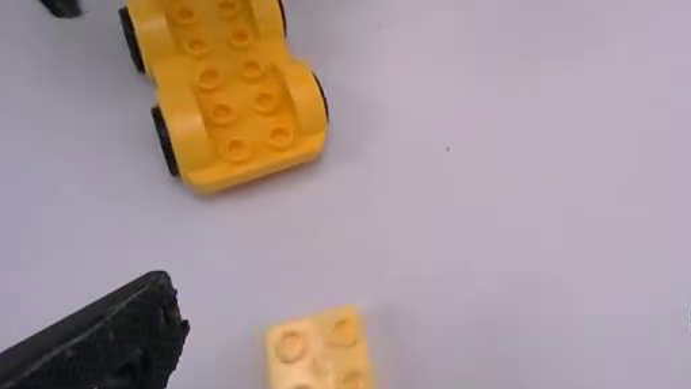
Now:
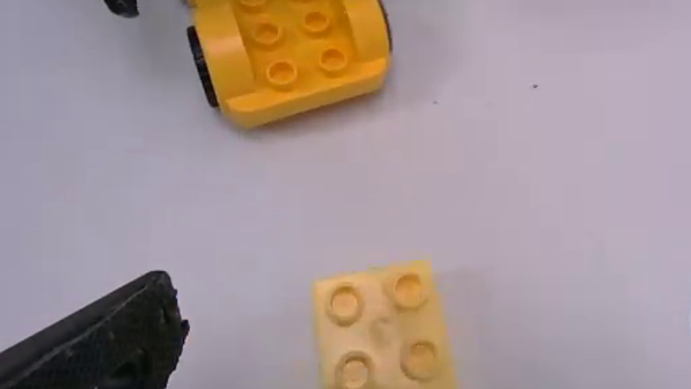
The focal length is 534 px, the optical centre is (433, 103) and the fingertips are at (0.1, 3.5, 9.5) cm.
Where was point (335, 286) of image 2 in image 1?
[283, 333]
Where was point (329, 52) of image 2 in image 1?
[277, 129]
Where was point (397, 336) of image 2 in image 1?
[333, 369]
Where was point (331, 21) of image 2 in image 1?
[278, 101]
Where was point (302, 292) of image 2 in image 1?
[252, 335]
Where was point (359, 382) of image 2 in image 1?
out of view
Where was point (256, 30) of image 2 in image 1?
[214, 110]
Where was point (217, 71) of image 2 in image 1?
[179, 146]
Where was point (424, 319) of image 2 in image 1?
[355, 354]
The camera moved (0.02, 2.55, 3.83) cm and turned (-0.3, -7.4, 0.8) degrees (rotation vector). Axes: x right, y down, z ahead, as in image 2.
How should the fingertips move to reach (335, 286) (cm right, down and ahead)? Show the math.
Same point in image 1: (283, 333)
Lens distortion: small
Corrected for the turn = (283, 333) rotated by (0.3, 7.4, -0.8) degrees = (359, 325)
Parallax in y = 325 - 286 = 39 px
Pixels from centre = 325 - 103 = 222 px
Depth = (focal length * move down - pixels from centre * move ahead) / parallax = (534 * 2.55 - 222 * 3.83) / 39 = (1361.7 - 850.26) / 39 = 511.44 / 39 = 13.1 cm
Right of the camera = (x - centre x) * depth / focal length = (335 - 433) * 13.1 / 534 = -2.4 cm
Down from the camera = (y - centre y) * depth / focal length = (286 - 103) * 13.1 / 534 = 4.5 cm
From the fingertips = (right, down, depth) - fingertips = (-2.4, 4.5, 13.1) - (0.1, 3.5, 9.5) = (-2.5, 1.0, 3.6) cm
Would closing now pinch that exact spot? no
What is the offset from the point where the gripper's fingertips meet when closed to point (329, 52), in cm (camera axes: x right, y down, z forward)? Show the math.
Same point in image 1: (277, 129)
Lens distortion: small
Corrected for the turn = (277, 129) rotated by (0.3, 7.4, -0.8) degrees = (350, 127)
Parallax in y = 127 - 52 = 75 px
Pixels from centre = 127 - 103 = 24 px
Depth = (focal length * move down - pixels from centre * move ahead) / parallax = (534 * 2.55 - 24 * 3.83) / 75 = (1361.7 - 91.92) / 75 = 1269.78 / 75 = 16.9 cm
Right of the camera = (x - centre x) * depth / focal length = (329 - 433) * 16.9 / 534 = -3.3 cm
Down from the camera = (y - centre y) * depth / focal length = (52 - 103) * 16.9 / 534 = -1.6 cm
From the fingertips = (right, down, depth) - fingertips = (-3.3, -1.6, 16.9) - (0.1, 3.5, 9.5) = (-3.4, -5.1, 7.4) cm
Would closing now pinch that exact spot? no
